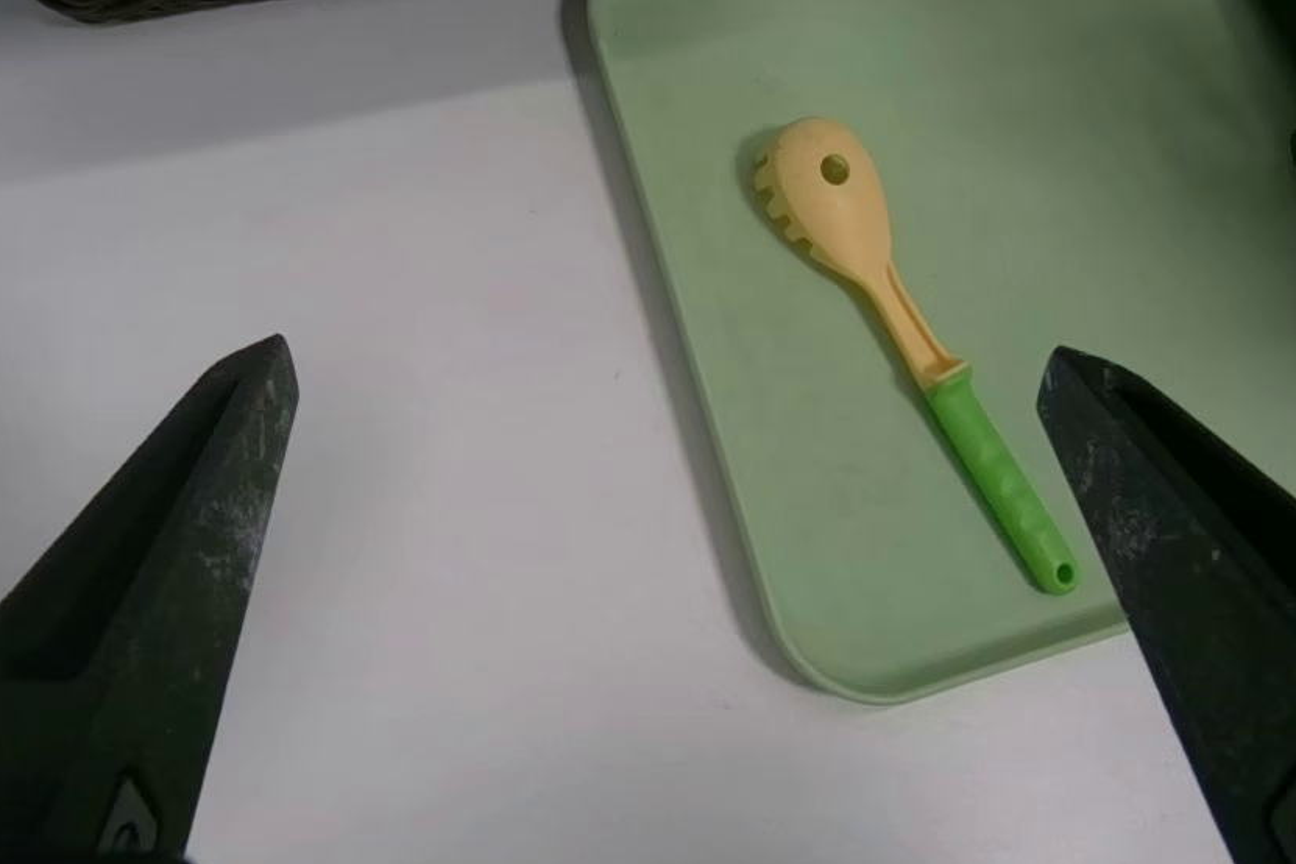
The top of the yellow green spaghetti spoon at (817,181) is 2 cm above the table.
